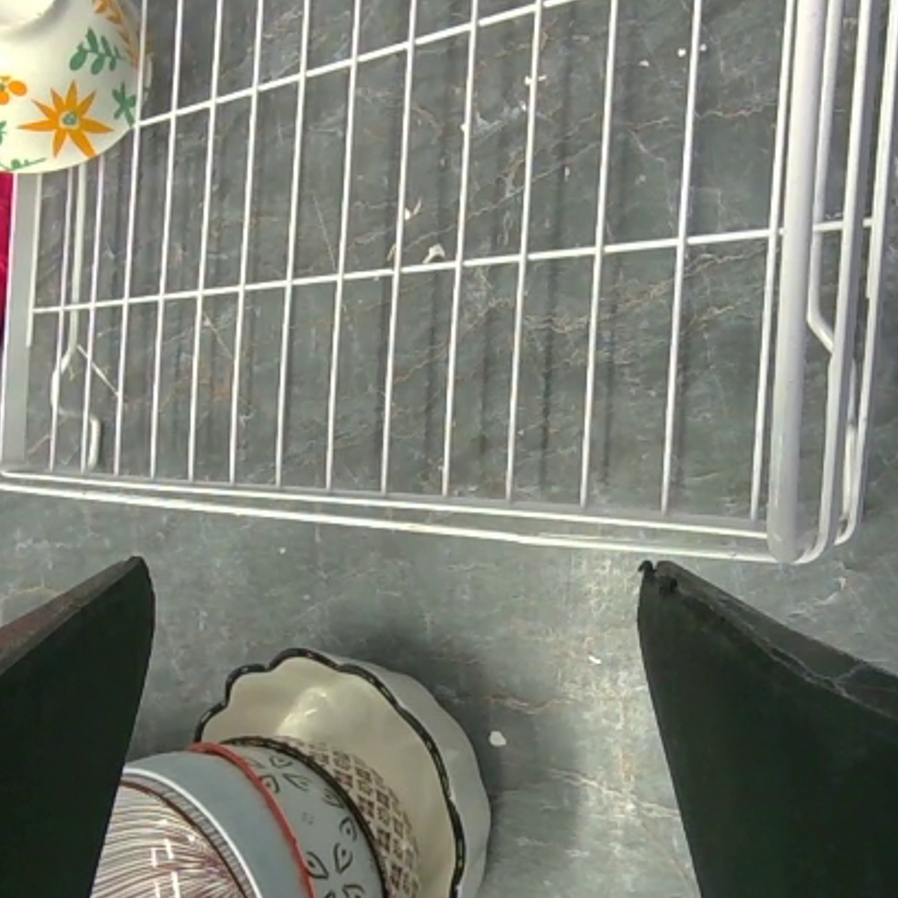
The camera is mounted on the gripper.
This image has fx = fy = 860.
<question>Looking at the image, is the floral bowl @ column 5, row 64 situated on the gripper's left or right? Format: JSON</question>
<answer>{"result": "left"}</answer>
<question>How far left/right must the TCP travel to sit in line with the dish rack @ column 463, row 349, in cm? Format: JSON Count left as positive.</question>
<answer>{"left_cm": -2.8}</answer>
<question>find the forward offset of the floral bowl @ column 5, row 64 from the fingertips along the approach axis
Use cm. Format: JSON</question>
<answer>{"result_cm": 27.9}</answer>
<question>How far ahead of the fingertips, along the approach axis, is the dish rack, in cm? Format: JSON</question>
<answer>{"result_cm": 18.9}</answer>
